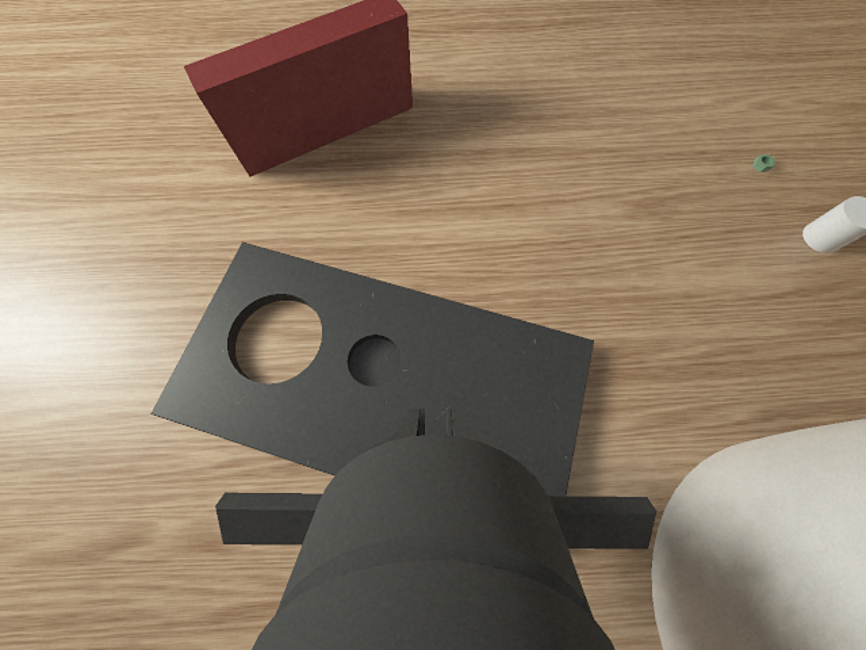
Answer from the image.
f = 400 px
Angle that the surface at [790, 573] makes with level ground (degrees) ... 89°
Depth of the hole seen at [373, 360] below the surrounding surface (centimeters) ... 0.7 centimetres
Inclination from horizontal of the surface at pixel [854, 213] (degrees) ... 1°
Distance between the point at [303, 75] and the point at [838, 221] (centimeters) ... 30.3 centimetres
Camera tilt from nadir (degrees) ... 20°
